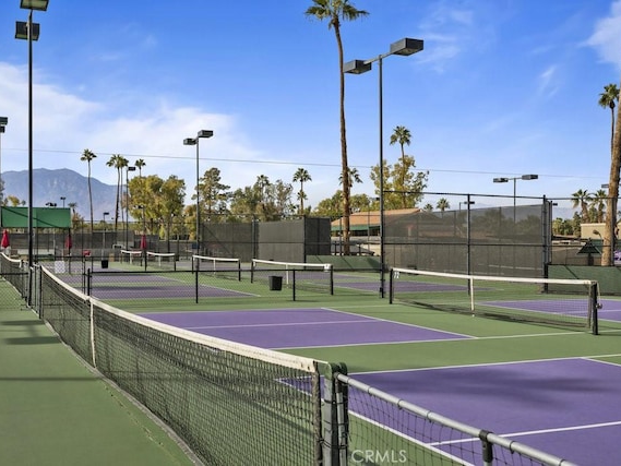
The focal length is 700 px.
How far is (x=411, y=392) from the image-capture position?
8489mm

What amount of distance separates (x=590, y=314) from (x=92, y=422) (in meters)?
11.3

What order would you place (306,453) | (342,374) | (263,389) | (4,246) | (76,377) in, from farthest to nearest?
(4,246), (76,377), (263,389), (306,453), (342,374)

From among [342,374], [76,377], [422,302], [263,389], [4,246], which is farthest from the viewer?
[4,246]

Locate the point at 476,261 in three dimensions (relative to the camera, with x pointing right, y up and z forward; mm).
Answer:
(8104, -1388, 34459)

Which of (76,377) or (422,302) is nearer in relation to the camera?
(76,377)

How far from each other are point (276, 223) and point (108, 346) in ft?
113

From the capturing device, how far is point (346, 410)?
13.0 ft

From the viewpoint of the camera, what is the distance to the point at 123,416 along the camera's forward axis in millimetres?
7219

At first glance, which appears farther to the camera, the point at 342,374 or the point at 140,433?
the point at 140,433

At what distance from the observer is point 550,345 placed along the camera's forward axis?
12693 millimetres

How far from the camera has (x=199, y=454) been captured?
19.3 ft

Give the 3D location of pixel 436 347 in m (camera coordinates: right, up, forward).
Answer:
(2.18, -1.99, 12.23)

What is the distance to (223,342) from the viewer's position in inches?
229

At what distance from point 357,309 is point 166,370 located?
11.3m

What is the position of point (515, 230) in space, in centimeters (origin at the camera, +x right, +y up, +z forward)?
(943, 10, 3244)

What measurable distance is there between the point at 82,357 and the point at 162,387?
11.2 ft

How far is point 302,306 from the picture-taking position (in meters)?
19.7

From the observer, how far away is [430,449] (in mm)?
6116

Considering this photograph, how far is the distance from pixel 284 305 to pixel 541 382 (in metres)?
11.4

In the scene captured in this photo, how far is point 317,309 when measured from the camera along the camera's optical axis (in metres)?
18.9

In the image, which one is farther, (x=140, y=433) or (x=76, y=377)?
(x=76, y=377)

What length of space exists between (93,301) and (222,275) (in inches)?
955
